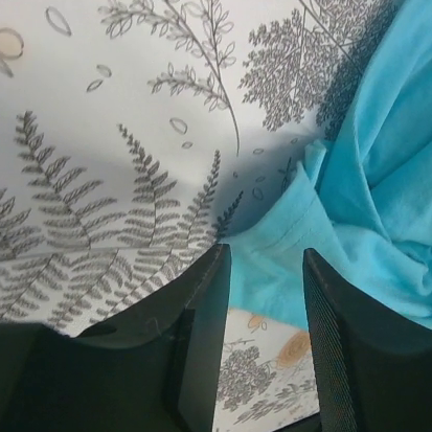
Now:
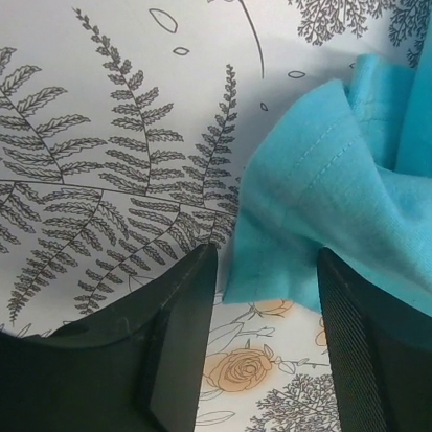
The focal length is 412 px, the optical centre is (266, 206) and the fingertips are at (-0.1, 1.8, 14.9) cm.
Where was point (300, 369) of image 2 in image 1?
[236, 347]
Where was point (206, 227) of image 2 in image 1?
[187, 261]
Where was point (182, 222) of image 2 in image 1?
[171, 261]
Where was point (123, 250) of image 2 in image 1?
[127, 289]
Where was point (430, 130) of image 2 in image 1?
[346, 189]
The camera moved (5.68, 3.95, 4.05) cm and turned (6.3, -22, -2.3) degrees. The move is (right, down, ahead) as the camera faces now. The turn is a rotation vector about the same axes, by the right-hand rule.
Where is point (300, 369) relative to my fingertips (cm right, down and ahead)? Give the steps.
Match in image 1: (236, 347)
Lens distortion: small
Without the rotation = (236, 347) rotated by (-6.3, 22, 2.3) degrees = (394, 410)
Shift in x = 394 - 300 = 94 px
Pixels from centre = 394 - 266 = 128 px
Depth = (focal length * move right - pixels from centre * move ahead) / shift = (412 * 5.68 - 128 * 4.05) / 94 = (2340.16 - 518.4) / 94 = 1821.76 / 94 = 19.4 cm
Right of the camera = (x - centre x) * depth / focal length = (300 - 266) * 19.4 / 412 = 1.6 cm
Down from the camera = (y - centre y) * depth / focal length = (369 - 206) * 19.4 / 412 = 7.7 cm
Offset = (right, down, depth) - fingertips = (1.6, 7.7, 19.4) - (-0.1, 1.8, 14.9) = (1.7, 5.9, 4.5) cm
If I closed now, would that point be between the fingertips? no
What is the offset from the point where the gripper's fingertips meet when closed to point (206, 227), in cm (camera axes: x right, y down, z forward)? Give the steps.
Match in image 1: (187, 261)
Lens distortion: small
Without the rotation = (187, 261) rotated by (-6.3, 22, 2.3) degrees = (344, 308)
Shift in x = 344 - 206 = 138 px
Pixels from centre = 344 - 266 = 78 px
Depth = (focal length * move right - pixels from centre * move ahead) / shift = (412 * 5.68 - 78 * 4.05) / 138 = (2340.16 - 315.9) / 138 = 2024.26 / 138 = 14.7 cm
Right of the camera = (x - centre x) * depth / focal length = (206 - 266) * 14.7 / 412 = -2.1 cm
Down from the camera = (y - centre y) * depth / focal length = (227 - 206) * 14.7 / 412 = 0.7 cm
Offset = (right, down, depth) - fingertips = (-2.1, 0.7, 14.7) - (-0.1, 1.8, 14.9) = (-2.0, -1.1, -0.2) cm
If I closed now, would that point be between the fingertips? maybe
